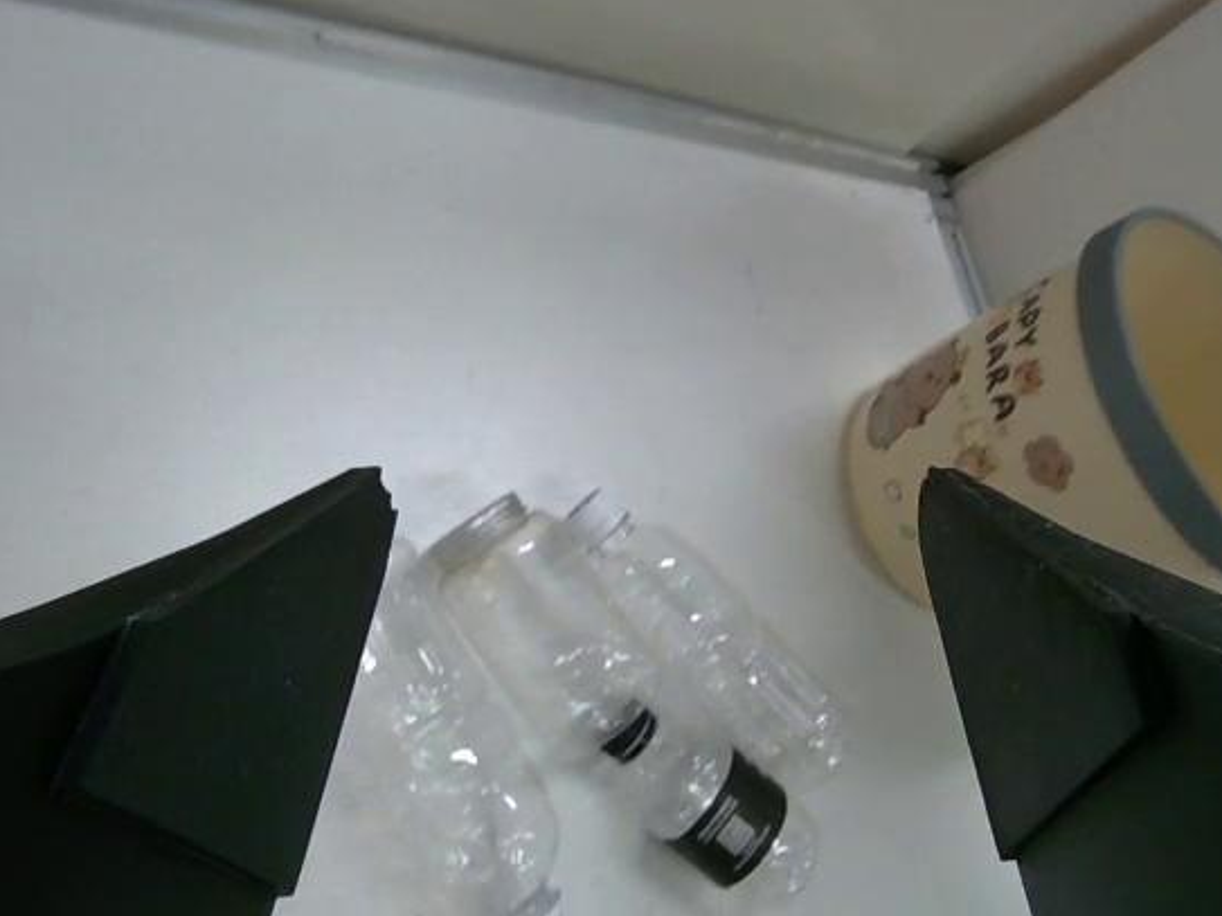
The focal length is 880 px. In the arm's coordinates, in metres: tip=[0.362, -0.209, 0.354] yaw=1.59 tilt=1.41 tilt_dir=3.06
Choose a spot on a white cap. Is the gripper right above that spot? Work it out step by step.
White cap: pixel (592, 518)
Where the gripper would land: (277, 723)
Offset right in the picture ≈ 0.136 m
Offset up in the picture ≈ 0.114 m
Picture right, in the arm's axes = (cos(yaw), sin(yaw)) = (cos(1.59), sin(1.59)) = (-0.019, 1.000)
Picture up, in the arm's axes = (-sin(yaw), cos(yaw)) = (-1.000, -0.019)
Move = offset right × picture right + offset up × picture up = 0.136 × (-0.019, 1.000) + 0.114 × (-1.000, -0.019) = (-0.117, 0.134) m
New position = tip + move = (0.362, -0.209) + (-0.117, 0.134) = (0.245, -0.075) m
Distance to move = √((-0.117)² + 0.134²) = 0.178 m
Lined up (within 0.02 m)? 0.178 ≥ 0.02, so no
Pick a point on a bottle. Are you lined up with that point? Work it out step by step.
Bottle: pixel (696, 624)
Where the gripper would land: (277, 723)
Offset right in the picture ≈ 0.199 m
Offset up in the picture ≈ 0.062 m
Picture right, in the arm's axes = (cos(yaw), sin(yaw)) = (cos(1.59), sin(1.59)) = (-0.019, 1.000)
Picture up, in the arm's axes = (-sin(yaw), cos(yaw)) = (-1.000, -0.019)
Move = offset right × picture right + offset up × picture up = 0.199 × (-0.019, 1.000) + 0.062 × (-1.000, -0.019) = (-0.066, 0.198) m
New position = tip + move = (0.362, -0.209) + (-0.066, 0.198) = (0.296, -0.011) m
Distance to move = √((-0.066)² + 0.198²) = 0.209 m
Lined up (within 0.02 m)? 0.209 ≥ 0.02, so no
